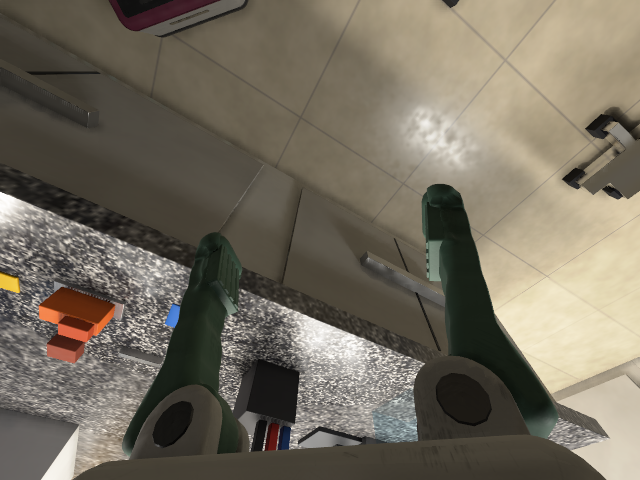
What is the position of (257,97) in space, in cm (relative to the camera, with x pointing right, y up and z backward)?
(-27.1, 61.7, -108.5)

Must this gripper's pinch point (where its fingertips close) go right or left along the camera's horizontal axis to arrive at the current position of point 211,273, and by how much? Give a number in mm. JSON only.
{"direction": "left", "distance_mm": 49}

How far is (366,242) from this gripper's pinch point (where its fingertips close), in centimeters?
98.3

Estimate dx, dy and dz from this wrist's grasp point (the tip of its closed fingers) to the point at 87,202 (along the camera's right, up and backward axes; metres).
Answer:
(-0.430, 0.065, -0.326)

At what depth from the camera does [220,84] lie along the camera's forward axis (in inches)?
41.79

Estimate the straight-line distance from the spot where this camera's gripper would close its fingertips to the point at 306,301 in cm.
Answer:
46.3

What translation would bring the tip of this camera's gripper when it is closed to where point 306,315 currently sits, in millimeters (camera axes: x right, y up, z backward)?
(-31, -168, -408)

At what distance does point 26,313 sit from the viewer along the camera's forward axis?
56.1 centimetres

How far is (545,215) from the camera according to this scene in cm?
136.9

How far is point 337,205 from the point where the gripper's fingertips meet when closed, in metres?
1.159

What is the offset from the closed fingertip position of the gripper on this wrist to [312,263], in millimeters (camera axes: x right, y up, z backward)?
(-25, -77, -637)

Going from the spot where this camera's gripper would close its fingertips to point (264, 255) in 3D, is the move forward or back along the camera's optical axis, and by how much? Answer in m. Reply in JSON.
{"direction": "forward", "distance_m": 0.570}

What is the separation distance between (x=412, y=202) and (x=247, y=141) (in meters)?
0.895

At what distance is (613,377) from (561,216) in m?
1.921

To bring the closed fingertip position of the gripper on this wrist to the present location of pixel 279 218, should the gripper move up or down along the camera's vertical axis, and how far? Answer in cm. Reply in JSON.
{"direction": "up", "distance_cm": 7.2}

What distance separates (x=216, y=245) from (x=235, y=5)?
1081 millimetres

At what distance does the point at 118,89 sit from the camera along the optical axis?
36.43 inches

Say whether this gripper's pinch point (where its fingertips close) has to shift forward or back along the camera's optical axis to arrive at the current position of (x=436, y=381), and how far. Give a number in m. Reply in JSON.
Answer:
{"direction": "back", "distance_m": 0.084}

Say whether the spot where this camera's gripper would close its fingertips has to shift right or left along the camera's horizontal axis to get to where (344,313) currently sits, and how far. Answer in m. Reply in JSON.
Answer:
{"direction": "right", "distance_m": 0.058}

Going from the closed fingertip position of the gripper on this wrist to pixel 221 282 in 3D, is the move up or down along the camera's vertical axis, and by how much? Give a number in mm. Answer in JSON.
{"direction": "down", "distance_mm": 23}
